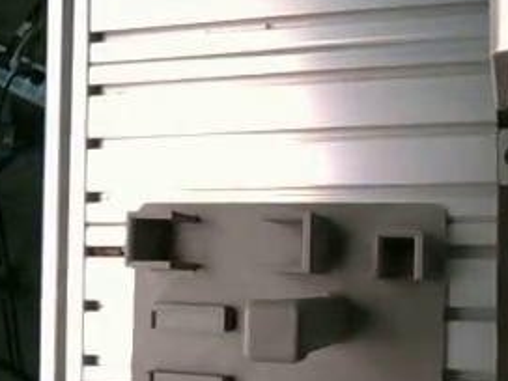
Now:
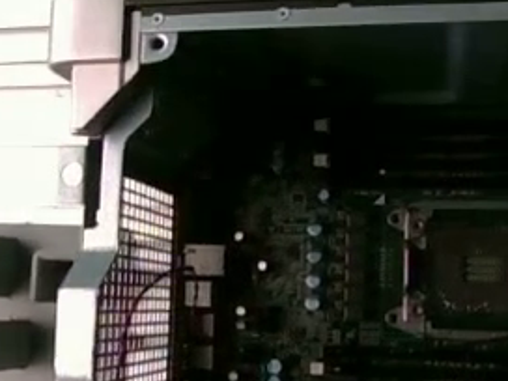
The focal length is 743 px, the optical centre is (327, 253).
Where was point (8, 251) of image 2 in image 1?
[332, 227]
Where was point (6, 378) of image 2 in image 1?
[330, 352]
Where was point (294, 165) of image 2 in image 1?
out of view
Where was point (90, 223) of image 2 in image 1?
out of view
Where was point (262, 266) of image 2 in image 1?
out of view
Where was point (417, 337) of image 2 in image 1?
out of view
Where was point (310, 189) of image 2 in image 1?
out of view
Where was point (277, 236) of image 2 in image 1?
out of view
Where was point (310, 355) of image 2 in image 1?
out of view
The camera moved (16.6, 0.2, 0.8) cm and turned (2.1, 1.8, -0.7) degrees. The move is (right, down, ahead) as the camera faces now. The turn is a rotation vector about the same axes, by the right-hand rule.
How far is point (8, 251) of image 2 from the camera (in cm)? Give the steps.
Match in image 1: (332, 227)
Lens distortion: small
With the camera's turn undone = (332, 227) rotated by (-2.1, -1.8, 0.7) degrees = (309, 254)
Disparity in x = 309 - 8 = 301 px
Pixels from centre = 309 - 327 = -18 px
Depth = (focal length × move right - pixels from centre × move ahead) / disparity = (743 × 16.6 - (-18) × 0.8) / 301 = (12333.8 - (-14.4)) / 301 = 12348.2 / 301 = 41.0 cm
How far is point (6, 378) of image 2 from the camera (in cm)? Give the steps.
Match in image 1: (330, 352)
Lens distortion: small
With the camera's turn undone = (330, 352) rotated by (-2.1, -1.8, 0.7) degrees = (305, 380)
Disparity in x = 305 - 6 = 299 px
Pixels from centre = 305 - 327 = -22 px
Depth = (focal length × move right - pixels from centre × move ahead) / disparity = (743 × 16.6 - (-22) × 0.8) / 299 = (12333.8 - (-17.6)) / 299 = 12351.4 / 299 = 41.3 cm
